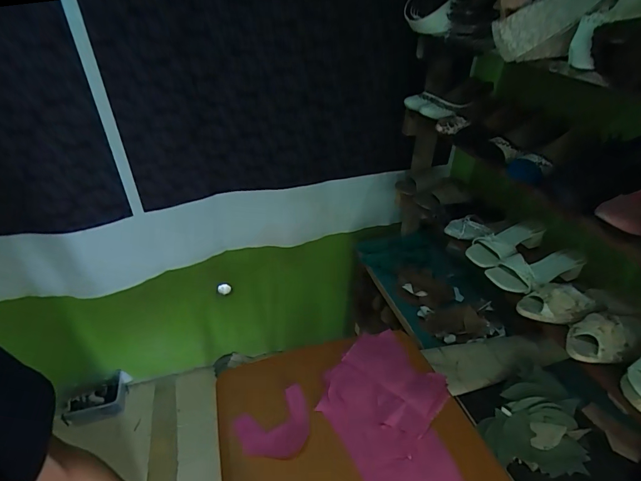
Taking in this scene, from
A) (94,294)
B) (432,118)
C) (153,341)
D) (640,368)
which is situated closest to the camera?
(640,368)

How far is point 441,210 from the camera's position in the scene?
105.9 centimetres

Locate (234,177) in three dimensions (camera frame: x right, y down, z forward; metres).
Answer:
(-0.270, -0.197, 1.144)

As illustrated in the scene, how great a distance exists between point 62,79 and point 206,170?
0.407 metres

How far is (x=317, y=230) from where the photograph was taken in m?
1.295

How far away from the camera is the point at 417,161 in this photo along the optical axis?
110.6 cm

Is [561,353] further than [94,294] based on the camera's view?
No

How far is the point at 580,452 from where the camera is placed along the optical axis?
0.756m

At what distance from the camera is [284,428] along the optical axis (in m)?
0.685

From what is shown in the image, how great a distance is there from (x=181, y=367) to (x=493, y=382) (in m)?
1.246

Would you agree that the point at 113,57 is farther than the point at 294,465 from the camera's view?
Yes

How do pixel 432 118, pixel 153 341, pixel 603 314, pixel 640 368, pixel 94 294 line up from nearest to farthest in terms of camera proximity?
pixel 640 368 → pixel 603 314 → pixel 432 118 → pixel 94 294 → pixel 153 341

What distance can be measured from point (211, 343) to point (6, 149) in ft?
3.187

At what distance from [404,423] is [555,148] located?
2.003 feet

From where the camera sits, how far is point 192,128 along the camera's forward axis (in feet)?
3.442

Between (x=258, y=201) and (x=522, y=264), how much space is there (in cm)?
76.2

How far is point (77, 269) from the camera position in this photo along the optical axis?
1091 millimetres

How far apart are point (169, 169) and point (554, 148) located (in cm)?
95.5

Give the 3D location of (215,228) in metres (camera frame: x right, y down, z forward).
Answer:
(-0.349, -0.039, 1.212)

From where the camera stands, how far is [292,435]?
2.219ft

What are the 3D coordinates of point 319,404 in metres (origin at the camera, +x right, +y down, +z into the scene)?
(-0.003, 0.326, 0.732)

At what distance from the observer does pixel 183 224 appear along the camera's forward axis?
44.80 inches

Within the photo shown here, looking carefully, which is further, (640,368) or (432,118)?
(432,118)
